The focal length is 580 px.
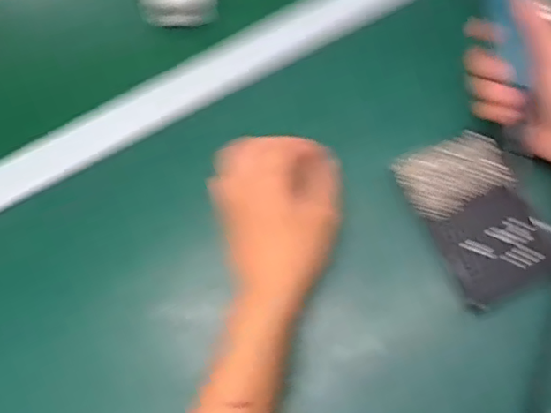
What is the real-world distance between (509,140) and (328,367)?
0.783 ft

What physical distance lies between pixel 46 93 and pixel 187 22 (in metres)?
0.524

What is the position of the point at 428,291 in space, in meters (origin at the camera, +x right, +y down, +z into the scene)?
(0.126, 0.070, 0.463)

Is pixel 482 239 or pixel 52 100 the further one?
pixel 52 100

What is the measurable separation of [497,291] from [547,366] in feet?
0.229

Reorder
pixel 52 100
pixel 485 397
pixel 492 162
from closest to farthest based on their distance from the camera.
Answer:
pixel 485 397
pixel 492 162
pixel 52 100

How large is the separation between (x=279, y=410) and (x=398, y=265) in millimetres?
145

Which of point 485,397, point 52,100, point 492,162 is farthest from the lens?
point 52,100

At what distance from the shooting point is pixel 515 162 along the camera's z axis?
0.471 metres

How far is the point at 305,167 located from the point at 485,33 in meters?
0.192

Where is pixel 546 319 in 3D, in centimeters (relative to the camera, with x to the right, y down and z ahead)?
(21.9, 9.3, 44.5)

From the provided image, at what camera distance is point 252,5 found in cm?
101.4

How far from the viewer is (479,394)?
43.2 centimetres

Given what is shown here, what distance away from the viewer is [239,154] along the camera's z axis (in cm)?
49.0

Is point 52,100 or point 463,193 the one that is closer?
point 463,193

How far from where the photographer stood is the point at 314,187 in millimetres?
469

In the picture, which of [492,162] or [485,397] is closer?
[485,397]

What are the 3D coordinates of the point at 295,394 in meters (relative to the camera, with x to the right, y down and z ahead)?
(0.018, 0.142, 0.452)

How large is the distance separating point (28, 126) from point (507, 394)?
854mm

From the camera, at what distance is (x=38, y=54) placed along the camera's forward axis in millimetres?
1008

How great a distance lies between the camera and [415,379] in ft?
1.455

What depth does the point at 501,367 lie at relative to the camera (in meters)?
0.437

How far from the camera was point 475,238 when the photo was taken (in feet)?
1.529
